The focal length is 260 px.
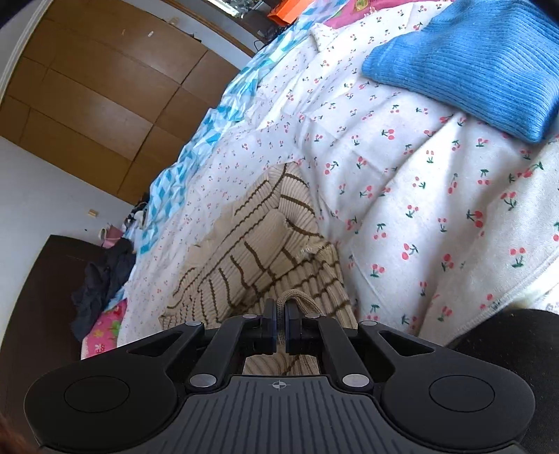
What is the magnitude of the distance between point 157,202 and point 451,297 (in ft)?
4.44

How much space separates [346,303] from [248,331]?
0.449 feet

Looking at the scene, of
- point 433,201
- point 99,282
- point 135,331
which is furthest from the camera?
point 99,282

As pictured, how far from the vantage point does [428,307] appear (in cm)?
17.0

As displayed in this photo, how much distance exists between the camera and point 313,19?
670mm

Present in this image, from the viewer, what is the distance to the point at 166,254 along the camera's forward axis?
2.318 ft

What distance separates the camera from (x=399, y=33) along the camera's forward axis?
28.7 cm

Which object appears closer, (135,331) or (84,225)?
(135,331)

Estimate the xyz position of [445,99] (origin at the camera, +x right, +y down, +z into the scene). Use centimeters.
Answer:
(16.4, -14.0, 19.1)

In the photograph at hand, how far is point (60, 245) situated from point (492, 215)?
196.5cm

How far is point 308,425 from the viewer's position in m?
0.04

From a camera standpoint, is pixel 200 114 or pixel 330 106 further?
pixel 200 114

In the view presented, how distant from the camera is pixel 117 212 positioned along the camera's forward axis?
217.1cm

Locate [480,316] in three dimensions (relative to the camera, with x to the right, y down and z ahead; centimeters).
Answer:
(11.1, 4.1, 10.8)

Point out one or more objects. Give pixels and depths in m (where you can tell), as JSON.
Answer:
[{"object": "blue-and-white quilt", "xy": [195, 139]}, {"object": "sheet", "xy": [419, 195], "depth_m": 0.199}, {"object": "dark cabinet", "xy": [45, 279]}, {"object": "folded blue knit garment", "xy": [468, 66], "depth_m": 0.145}]

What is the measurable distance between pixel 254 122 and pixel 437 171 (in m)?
0.51

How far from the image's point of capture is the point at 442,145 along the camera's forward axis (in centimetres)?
19.8

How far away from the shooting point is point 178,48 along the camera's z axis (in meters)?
1.70
